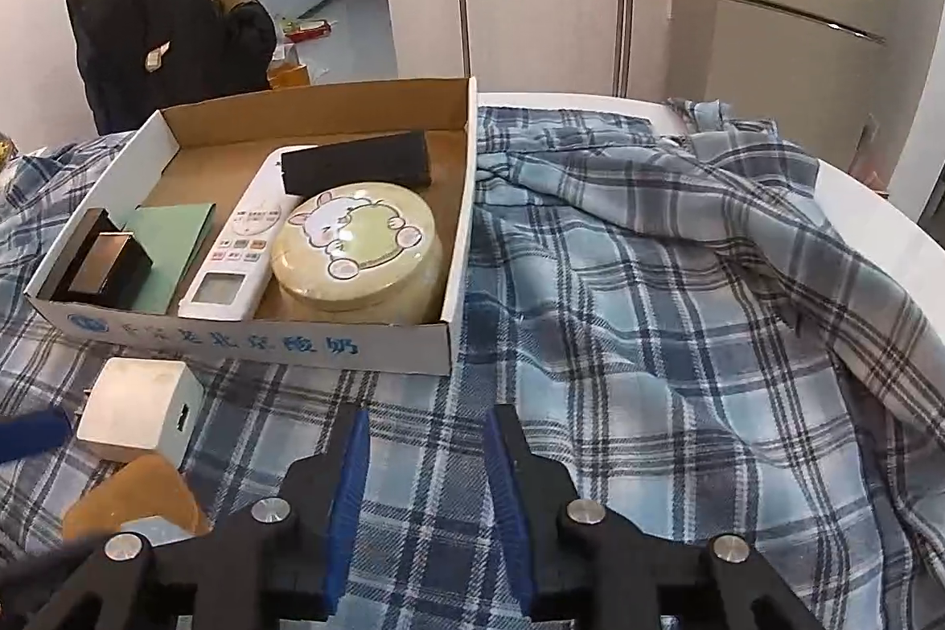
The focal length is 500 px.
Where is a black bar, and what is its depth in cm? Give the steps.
Pixel: (355, 162)
Opposite edges: (282, 180), (429, 158)
Size in the image = sqrt((429 - 282)^2 + (180 - 158)^2) = 149 px
Physical size: about 7.0 cm
Depth = focal length * physical size / size in the image = 500 * 7.0 / 149 = 23.5 cm
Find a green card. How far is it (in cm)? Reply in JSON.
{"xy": [174, 236], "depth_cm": 27.0}
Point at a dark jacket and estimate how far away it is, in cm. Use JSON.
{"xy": [166, 35], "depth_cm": 116.8}
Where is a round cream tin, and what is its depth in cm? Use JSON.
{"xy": [359, 253], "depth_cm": 18.9}
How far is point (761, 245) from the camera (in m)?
0.20
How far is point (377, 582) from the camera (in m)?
0.15
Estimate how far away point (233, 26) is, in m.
1.22
